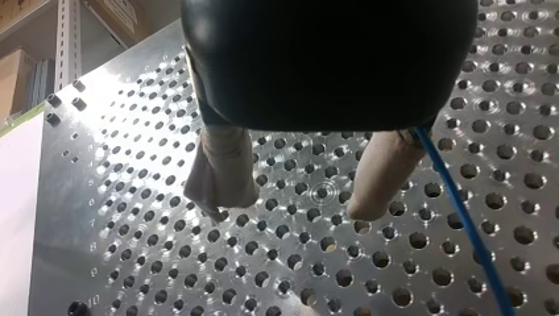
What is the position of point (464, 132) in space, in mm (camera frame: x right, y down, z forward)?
(96, -20, 213)

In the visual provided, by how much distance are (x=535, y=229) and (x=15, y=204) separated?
1.197ft

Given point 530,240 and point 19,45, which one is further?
point 19,45

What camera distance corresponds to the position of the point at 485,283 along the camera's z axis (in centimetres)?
17.0

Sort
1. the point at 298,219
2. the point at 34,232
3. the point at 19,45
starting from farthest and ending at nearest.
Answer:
the point at 19,45 → the point at 34,232 → the point at 298,219

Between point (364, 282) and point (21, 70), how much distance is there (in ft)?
4.716

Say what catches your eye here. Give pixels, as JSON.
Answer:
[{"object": "cable", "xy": [466, 217]}]

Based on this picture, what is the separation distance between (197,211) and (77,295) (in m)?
0.091

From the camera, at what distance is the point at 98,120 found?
0.349 meters

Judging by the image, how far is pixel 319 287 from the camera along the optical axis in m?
0.196

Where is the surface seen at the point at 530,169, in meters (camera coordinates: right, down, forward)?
(0.116, -0.001, 0.190)

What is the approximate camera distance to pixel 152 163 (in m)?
0.293

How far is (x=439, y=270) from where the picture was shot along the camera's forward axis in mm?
181

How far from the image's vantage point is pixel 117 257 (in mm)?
256

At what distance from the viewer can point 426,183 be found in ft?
0.672

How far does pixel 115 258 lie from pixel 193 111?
12.1 centimetres

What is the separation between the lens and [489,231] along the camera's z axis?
0.604ft

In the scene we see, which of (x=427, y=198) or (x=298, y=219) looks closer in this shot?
(x=427, y=198)
